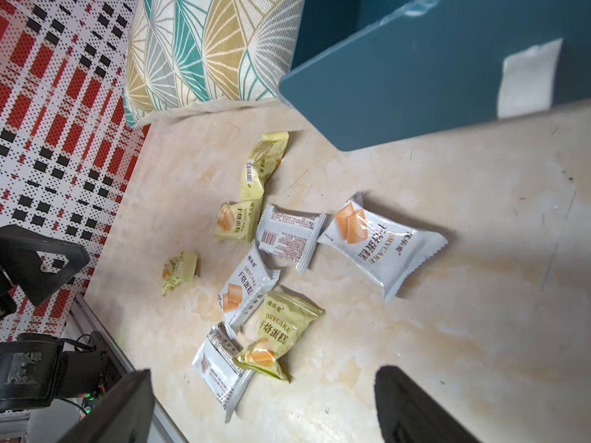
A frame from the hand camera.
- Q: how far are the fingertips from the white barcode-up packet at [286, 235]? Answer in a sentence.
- The separation between the fingertips and the white barcode-up packet at [286, 235] measures 0.185 m.
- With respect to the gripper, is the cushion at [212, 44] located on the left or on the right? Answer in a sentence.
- Relative to the gripper, the cushion at [212, 44] is on the left.
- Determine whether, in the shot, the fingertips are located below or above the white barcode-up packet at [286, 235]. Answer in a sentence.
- In the shot, the fingertips are below the white barcode-up packet at [286, 235].
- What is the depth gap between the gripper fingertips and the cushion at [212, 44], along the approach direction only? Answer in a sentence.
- The approach depth from the fingertips to the cushion at [212, 44] is about 0.266 m.
